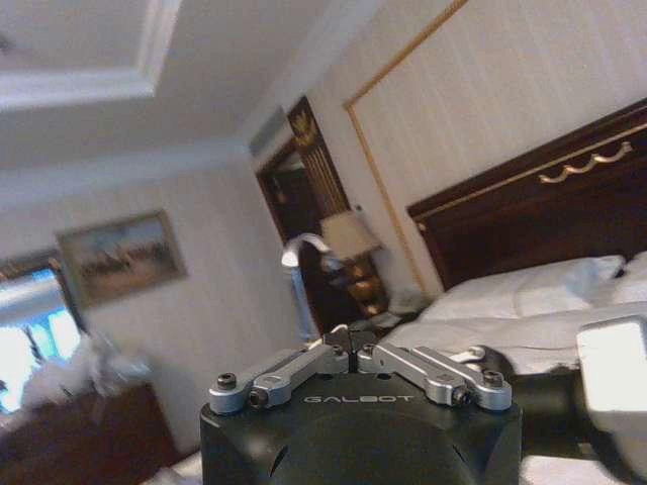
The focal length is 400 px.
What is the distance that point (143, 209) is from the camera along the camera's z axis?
10.993 feet

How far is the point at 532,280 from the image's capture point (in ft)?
5.616

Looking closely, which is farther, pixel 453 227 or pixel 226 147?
pixel 226 147

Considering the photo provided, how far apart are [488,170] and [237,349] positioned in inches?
100.73

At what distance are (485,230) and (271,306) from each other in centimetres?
224.5

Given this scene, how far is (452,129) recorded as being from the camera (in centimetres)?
210.2

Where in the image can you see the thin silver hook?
(290, 258)

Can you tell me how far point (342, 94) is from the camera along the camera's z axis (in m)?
2.671

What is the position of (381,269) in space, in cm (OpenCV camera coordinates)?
(41.0, 15.5, 291.4)

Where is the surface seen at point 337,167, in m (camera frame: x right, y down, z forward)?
(0.086, -0.597, 2.943)

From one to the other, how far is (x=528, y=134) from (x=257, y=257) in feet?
8.562

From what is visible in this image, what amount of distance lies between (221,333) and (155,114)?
185.0cm

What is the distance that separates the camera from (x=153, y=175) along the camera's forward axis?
3.458 meters

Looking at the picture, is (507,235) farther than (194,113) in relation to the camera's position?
No

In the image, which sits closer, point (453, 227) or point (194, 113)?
point (453, 227)

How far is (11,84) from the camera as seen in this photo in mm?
2155

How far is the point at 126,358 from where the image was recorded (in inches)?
105.46

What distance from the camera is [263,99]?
3.332m
